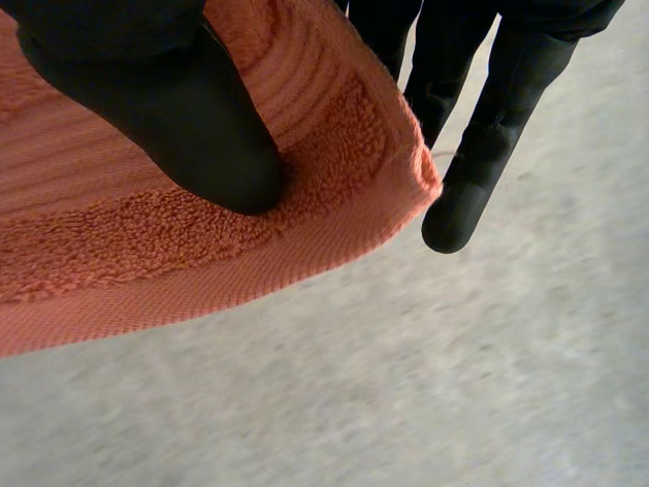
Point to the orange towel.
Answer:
(130, 244)

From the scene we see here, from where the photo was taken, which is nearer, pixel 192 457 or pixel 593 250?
pixel 192 457

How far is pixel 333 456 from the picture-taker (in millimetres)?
632

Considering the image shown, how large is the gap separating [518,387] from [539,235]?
0.918ft

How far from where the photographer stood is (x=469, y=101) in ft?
2.18

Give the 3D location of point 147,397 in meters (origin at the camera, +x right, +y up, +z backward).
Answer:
(-0.235, -0.205, -0.536)

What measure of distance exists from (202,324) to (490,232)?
1.605 ft

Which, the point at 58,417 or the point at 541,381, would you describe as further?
the point at 541,381

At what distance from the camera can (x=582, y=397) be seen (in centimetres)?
79.5

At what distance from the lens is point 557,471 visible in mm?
791

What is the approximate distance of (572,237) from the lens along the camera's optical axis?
749 millimetres

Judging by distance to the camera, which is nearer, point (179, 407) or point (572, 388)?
point (179, 407)

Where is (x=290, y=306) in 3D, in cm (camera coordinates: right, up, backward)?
(-5.0, -9.2, -59.3)

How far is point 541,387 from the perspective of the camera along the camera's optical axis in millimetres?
760

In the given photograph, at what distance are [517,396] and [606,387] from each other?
221mm

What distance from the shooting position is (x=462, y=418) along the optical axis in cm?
70.9

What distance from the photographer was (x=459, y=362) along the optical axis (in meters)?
0.70

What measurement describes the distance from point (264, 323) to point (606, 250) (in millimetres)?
667
